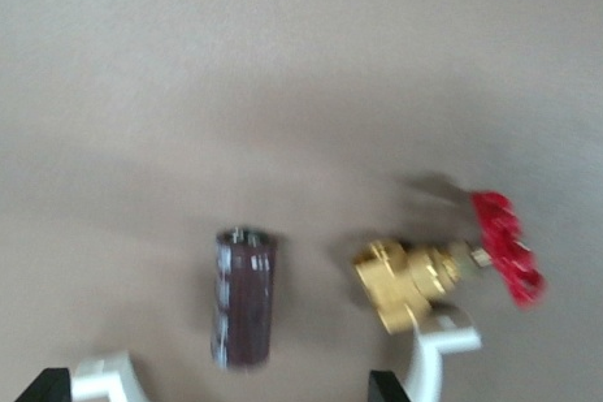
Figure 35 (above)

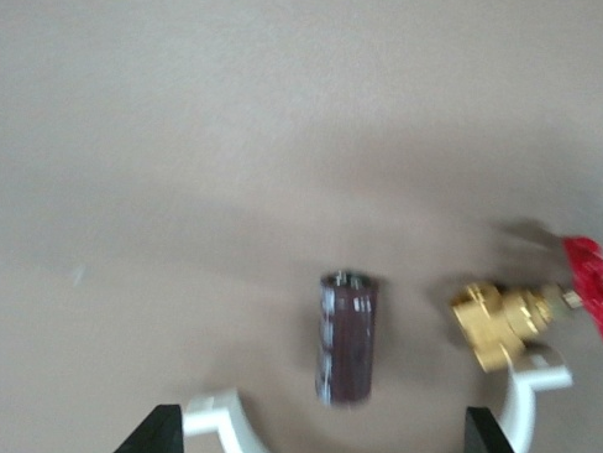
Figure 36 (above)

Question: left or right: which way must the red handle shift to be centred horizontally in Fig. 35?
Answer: left

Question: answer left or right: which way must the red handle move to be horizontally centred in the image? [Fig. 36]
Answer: left

